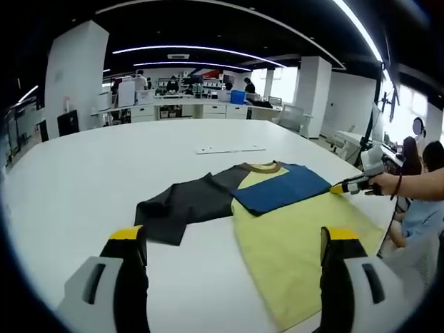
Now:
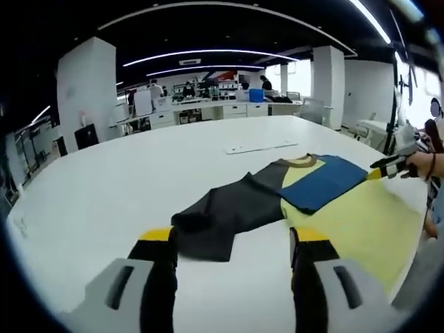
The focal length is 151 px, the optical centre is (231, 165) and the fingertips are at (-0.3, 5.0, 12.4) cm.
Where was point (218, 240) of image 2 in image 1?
[173, 227]
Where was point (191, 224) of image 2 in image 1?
[152, 211]
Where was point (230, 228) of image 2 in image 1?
[183, 218]
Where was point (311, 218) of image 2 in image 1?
[258, 219]
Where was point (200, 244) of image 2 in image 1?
[157, 229]
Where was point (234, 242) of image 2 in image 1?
[185, 230]
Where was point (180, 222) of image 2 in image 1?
[143, 209]
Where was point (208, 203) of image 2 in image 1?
[169, 196]
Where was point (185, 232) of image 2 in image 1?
[147, 217]
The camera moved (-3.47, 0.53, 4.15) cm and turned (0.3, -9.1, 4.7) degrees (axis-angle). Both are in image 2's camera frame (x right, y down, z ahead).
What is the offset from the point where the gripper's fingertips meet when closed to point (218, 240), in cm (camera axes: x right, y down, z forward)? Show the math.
In image 1: (173, 227)
Lens distortion: too large to triangulate
Depth ≈ 20.5 cm
Right of the camera ≈ -1.9 cm
Down from the camera ≈ 11.3 cm
Offset = (right, down, depth) − fingertips = (-1.9, 11.3, 20.5) − (-0.3, 5.0, 12.4) = (-1.6, 6.3, 8.1) cm
Between the fingers? no
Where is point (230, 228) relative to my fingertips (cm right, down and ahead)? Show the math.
In image 1: (183, 218)
Lens distortion: too large to triangulate
Depth ≈ 22.5 cm
Right of the camera ≈ -0.2 cm
Down from the camera ≈ 10.1 cm
Offset = (right, down, depth) − fingertips = (-0.2, 10.1, 22.5) − (-0.3, 5.0, 12.4) = (0.1, 5.1, 10.1) cm
Between the fingers? no
